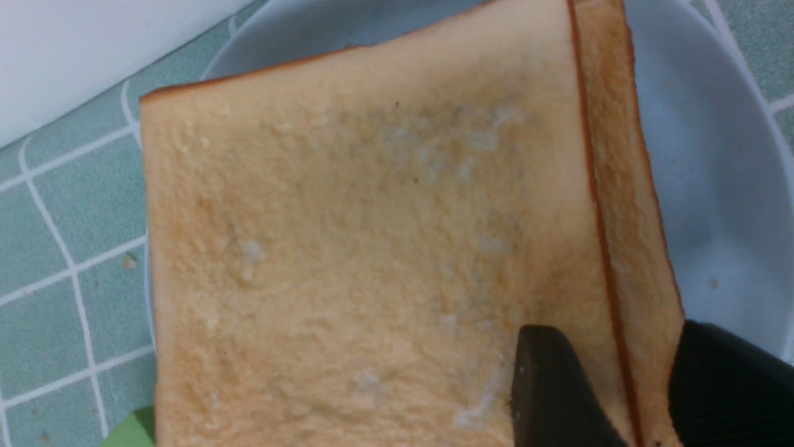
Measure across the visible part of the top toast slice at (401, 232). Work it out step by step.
Actual span ≈ 12.3 cm
Opposite edges: (150, 245), (661, 219)
Span in the image = √((661 - 150)² + (245 - 219)²) = 512 px
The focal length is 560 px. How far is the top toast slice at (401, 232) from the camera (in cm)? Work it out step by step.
Depth = focal length × actual span / span in the image = 560 × 12.3 / 512 = 13.5 cm
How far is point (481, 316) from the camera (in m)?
0.127
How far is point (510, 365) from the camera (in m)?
0.126
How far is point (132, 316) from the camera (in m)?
0.216
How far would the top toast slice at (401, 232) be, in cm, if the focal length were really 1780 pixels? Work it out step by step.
Depth = focal length × actual span / span in the image = 1780 × 12.3 / 512 = 42.8 cm
